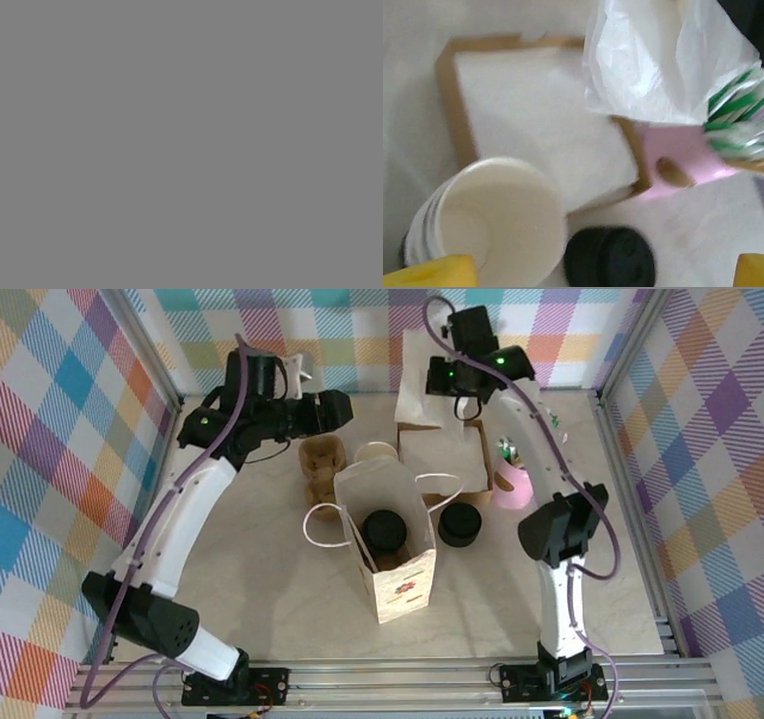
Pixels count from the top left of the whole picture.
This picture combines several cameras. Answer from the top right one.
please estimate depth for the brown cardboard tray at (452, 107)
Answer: 43.6 cm.
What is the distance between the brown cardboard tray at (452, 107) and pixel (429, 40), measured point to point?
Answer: 9.6 cm.
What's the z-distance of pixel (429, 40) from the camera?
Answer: 47.2 cm.
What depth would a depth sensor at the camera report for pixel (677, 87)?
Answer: 24.7 cm.
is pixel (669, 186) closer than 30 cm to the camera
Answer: No.
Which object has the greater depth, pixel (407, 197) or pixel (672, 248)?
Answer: Pixel (672, 248).
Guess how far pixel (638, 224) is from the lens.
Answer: 55.1 cm.
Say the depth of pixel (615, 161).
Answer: 51.1 cm.
